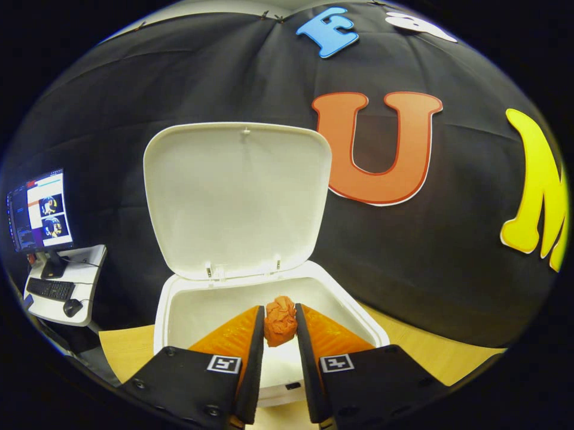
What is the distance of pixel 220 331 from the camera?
9.5cm

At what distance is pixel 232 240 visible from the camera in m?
0.209

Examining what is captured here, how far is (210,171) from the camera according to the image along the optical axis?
16.7 cm

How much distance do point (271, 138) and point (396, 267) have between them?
37.1 centimetres

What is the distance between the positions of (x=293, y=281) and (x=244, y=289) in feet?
0.227

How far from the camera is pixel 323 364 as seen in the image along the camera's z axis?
5.9cm

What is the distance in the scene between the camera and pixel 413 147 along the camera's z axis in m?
0.287

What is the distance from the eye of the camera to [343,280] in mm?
469

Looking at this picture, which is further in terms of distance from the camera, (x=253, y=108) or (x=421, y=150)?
(x=253, y=108)

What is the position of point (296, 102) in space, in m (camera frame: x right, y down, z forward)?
(0.033, -0.390, 0.487)

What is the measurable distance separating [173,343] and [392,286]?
43.2 cm

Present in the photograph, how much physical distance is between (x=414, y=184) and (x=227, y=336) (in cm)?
38.2

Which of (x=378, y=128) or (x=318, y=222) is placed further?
(x=378, y=128)

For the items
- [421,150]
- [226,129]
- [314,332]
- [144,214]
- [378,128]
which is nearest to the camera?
[314,332]

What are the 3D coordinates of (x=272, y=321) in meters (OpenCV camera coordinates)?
(-0.009, 0.084, 0.114)

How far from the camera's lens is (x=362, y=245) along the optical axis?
404mm

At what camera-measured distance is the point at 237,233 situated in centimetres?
20.7

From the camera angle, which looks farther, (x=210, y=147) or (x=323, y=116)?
(x=323, y=116)

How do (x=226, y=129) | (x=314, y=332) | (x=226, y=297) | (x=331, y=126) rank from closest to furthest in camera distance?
(x=314, y=332)
(x=226, y=129)
(x=226, y=297)
(x=331, y=126)

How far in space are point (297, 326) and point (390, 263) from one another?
32.9 cm

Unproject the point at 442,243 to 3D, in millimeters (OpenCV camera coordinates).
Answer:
(295, 57, 269)

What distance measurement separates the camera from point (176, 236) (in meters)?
0.181
